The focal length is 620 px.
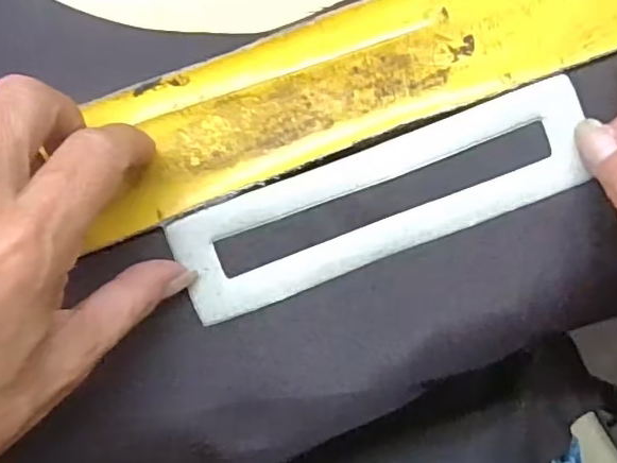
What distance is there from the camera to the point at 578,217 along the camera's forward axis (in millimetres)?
237

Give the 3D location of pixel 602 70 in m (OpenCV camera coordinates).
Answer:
(0.108, -0.059, 0.230)

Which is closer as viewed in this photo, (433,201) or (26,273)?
(26,273)

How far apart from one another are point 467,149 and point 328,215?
0.186 ft

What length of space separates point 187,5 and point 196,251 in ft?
0.576

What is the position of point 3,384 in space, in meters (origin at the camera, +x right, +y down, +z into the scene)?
(-0.077, 0.039, 0.154)

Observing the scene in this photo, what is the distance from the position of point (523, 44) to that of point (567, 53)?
1.7 cm

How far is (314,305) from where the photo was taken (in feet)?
0.757

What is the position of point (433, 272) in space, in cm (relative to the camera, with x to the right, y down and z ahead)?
(4.7, 1.5, 23.3)

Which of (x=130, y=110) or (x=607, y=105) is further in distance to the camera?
(x=607, y=105)

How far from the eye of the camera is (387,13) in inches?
8.55

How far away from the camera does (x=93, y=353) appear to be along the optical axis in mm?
182

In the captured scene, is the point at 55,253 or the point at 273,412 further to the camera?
the point at 273,412

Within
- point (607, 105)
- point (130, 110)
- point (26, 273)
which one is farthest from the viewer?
point (607, 105)

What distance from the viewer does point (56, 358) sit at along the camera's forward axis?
17.1 cm

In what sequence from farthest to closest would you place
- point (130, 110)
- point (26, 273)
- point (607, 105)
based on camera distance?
point (607, 105)
point (130, 110)
point (26, 273)

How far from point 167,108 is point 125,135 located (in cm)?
3.3

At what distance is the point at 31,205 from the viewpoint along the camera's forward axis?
0.155m

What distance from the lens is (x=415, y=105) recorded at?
22.2 centimetres

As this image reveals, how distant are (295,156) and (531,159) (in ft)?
0.293

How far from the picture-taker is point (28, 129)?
16.5cm

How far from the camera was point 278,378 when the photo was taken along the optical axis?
0.232 metres
